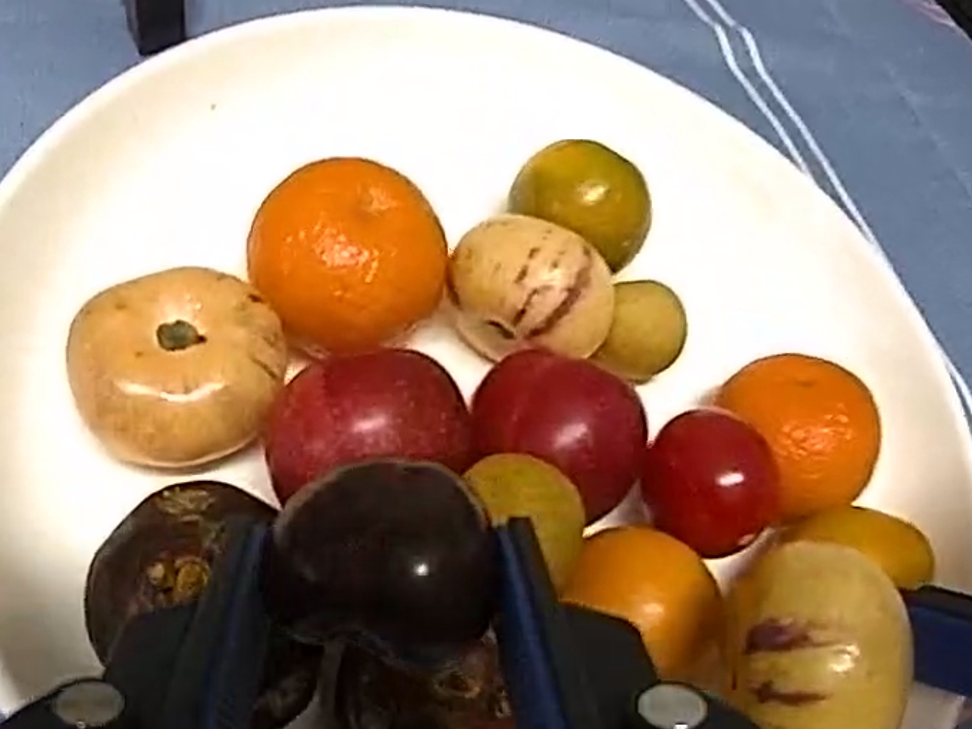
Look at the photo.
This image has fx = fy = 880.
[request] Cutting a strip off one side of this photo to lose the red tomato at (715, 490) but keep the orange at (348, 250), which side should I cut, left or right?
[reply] right
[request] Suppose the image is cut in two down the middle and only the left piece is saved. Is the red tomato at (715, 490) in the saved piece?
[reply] no
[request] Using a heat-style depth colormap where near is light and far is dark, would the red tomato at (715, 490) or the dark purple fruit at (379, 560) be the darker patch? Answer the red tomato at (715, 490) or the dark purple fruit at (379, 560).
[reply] the red tomato
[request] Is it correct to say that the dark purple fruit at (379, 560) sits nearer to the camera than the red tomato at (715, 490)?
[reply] yes
